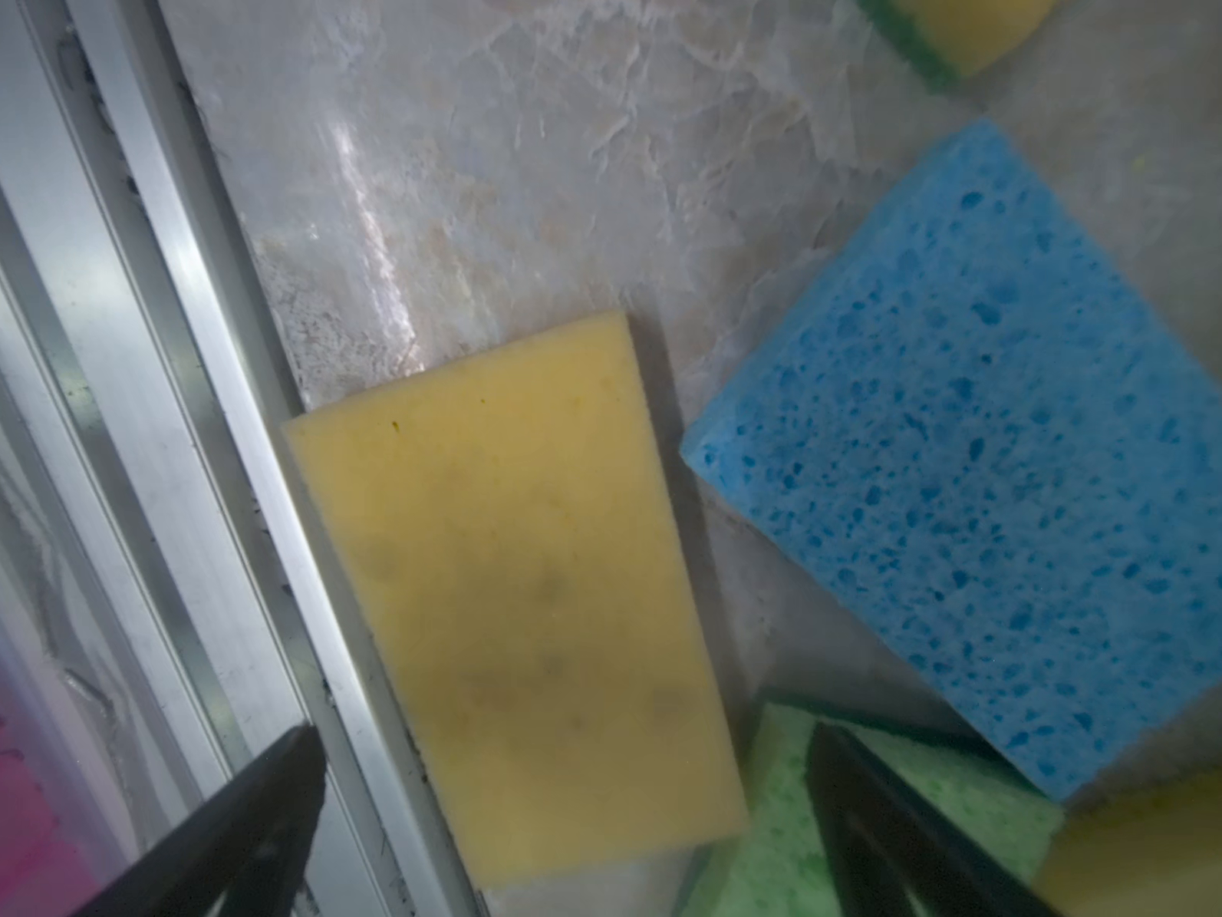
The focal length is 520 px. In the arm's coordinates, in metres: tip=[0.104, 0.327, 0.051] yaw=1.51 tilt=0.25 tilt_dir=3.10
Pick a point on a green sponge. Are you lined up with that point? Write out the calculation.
Green sponge: at (752, 853)
Where the gripper would land: (576, 671)
Error right in the picture: about 0.045 m
Error up in the picture: about -0.047 m
Picture right, in the arm's axes = (cos(yaw), sin(yaw)) = (cos(1.51), sin(1.51)) = (0.061, 0.998)
Picture up, in the arm's axes = (-sin(yaw), cos(yaw)) = (-0.998, 0.061)
Move = error right * picture right + error up * picture up = 0.045 * (0.061, 0.998) + (-0.047) * (-0.998, 0.061) = (0.050, 0.042) m
Goal = tip + move = (0.104, 0.327) + (0.050, 0.042) = (0.154, 0.369) m
Distance to move = sqrt(0.050^2 + 0.042^2) = 0.065 m
Lined up (within 0.02 m)? 0.065 >= 0.02, so no
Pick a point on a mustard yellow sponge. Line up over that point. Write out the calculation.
Mustard yellow sponge: at (514, 596)
Where the gripper would land: (576, 671)
Error right in the picture: about -0.014 m
Error up in the picture: about 0.018 m
Picture right, in the arm's axes = (cos(yaw), sin(yaw)) = (cos(1.51), sin(1.51)) = (0.061, 0.998)
Picture up, in the arm's axes = (-sin(yaw), cos(yaw)) = (-0.998, 0.061)
Move = error right * picture right + error up * picture up = -0.014 * (0.061, 0.998) + 0.018 * (-0.998, 0.061) = (-0.019, -0.013) m
Goal = tip + move = (0.104, 0.327) + (-0.019, -0.013) = (0.085, 0.314) m
Distance to move = sqrt((-0.019)^2 + (-0.013)^2) = 0.023 m
Already lined up (within 0.02 m)? 0.023 >= 0.02, so no
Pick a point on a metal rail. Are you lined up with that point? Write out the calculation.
Metal rail: at (226, 446)
Where the gripper would land: (576, 671)
Error right in the picture: about -0.086 m
Error up in the picture: about 0.046 m
Picture right, in the arm's axes = (cos(yaw), sin(yaw)) = (cos(1.51), sin(1.51)) = (0.061, 0.998)
Picture up, in the arm's axes = (-sin(yaw), cos(yaw)) = (-0.998, 0.061)
Move = error right * picture right + error up * picture up = -0.086 * (0.061, 0.998) + 0.046 * (-0.998, 0.061) = (-0.051, -0.083) m
Goal = tip + move = (0.104, 0.327) + (-0.051, -0.083) = (0.053, 0.244) m
Distance to move = sqrt((-0.051)^2 + (-0.083)^2) = 0.097 m
Lined up (within 0.02 m)? 0.097 >= 0.02, so no
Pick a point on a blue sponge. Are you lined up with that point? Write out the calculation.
Blue sponge: at (986, 477)
Where the gripper would land: (576, 671)
Error right in the picture: about 0.085 m
Error up in the picture: about 0.044 m
Picture right, in the arm's axes = (cos(yaw), sin(yaw)) = (cos(1.51), sin(1.51)) = (0.061, 0.998)
Picture up, in the arm's axes = (-sin(yaw), cos(yaw)) = (-0.998, 0.061)
Move = error right * picture right + error up * picture up = 0.085 * (0.061, 0.998) + 0.044 * (-0.998, 0.061) = (-0.039, 0.088) m
Goal = tip + move = (0.104, 0.327) + (-0.039, 0.088) = (0.065, 0.415) m
Distance to move = sqrt((-0.039)^2 + 0.088^2) = 0.096 m
Lined up (within 0.02 m)? 0.096 >= 0.02, so no
